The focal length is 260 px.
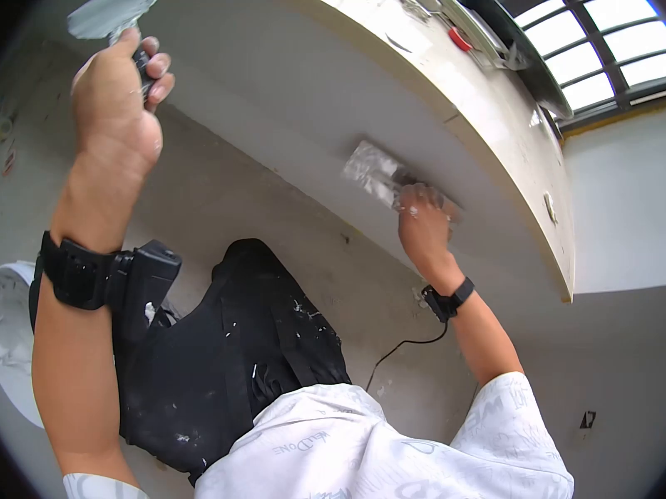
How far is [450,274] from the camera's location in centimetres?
35.5

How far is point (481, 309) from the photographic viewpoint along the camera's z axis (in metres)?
0.329

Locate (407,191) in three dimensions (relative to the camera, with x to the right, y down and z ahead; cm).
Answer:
(11.8, -9.2, 38.7)

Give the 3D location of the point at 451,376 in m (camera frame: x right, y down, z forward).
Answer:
(0.507, 0.550, 0.921)

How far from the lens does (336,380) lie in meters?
0.412

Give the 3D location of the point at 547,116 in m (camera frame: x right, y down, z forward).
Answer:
(0.827, -0.520, 0.623)

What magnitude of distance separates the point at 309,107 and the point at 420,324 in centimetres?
82.2

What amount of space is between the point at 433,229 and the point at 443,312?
13.5 centimetres

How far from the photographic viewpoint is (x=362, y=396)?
41.0cm

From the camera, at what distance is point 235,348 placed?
340 millimetres

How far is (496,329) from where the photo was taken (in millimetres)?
312

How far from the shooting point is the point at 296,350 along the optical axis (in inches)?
16.41

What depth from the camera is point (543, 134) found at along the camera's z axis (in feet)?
1.702

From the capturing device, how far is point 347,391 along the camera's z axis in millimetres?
392

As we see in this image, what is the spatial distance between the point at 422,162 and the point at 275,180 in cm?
43.7
